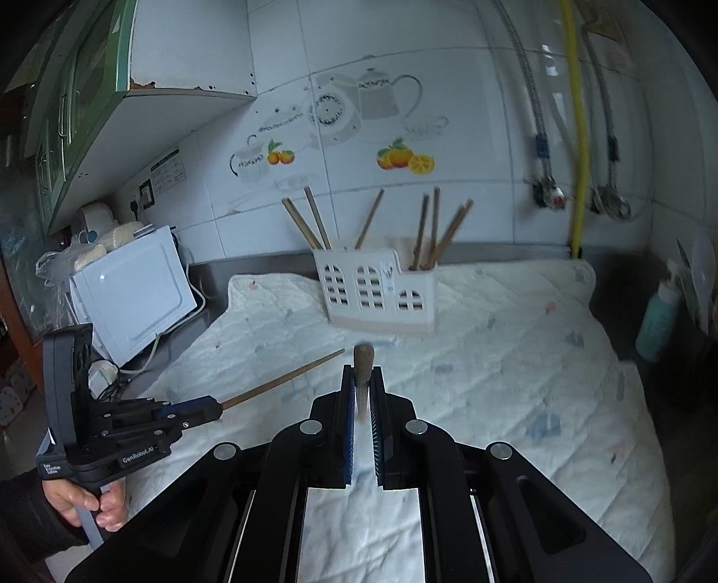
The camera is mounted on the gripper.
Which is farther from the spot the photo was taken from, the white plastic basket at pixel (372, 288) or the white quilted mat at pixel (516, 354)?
The white plastic basket
